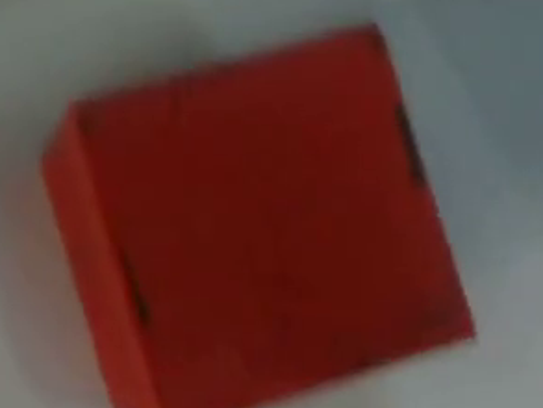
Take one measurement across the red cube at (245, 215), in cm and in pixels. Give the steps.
Physical size ≈ 4.9 cm
Opposite edges: (200, 69), (301, 392)
Size in the image = √((301 − 200)² + (392 − 69)²) = 338 px
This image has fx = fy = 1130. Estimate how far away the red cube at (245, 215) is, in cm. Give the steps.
Depth = focal length × physical size ÷ size in the image = 1130 × 4.9 ÷ 338 = 16.4 cm
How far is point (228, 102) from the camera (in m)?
0.165
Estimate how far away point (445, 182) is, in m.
0.222
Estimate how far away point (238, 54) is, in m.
0.217
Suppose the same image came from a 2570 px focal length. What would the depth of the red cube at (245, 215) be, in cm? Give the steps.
Depth = focal length × physical size ÷ size in the image = 2570 × 4.9 ÷ 338 = 37.3 cm
